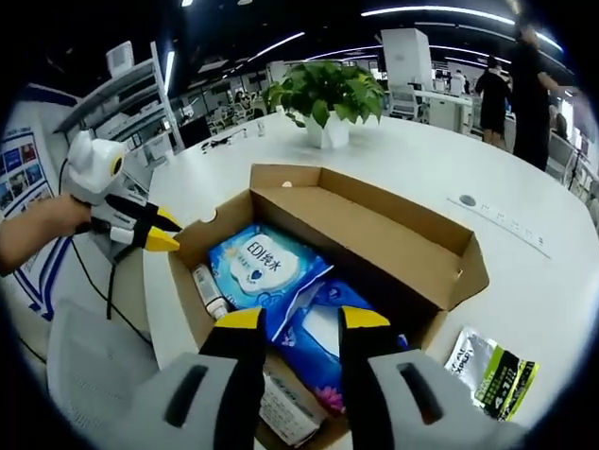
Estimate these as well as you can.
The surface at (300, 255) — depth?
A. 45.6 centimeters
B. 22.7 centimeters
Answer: B
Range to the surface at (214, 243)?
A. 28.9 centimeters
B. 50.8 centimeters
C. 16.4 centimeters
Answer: A
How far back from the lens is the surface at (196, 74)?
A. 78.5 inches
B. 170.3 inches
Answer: B
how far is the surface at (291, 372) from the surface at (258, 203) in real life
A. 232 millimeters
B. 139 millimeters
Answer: A
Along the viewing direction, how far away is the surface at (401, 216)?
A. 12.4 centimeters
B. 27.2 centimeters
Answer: B
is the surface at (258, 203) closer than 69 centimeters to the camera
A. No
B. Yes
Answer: B
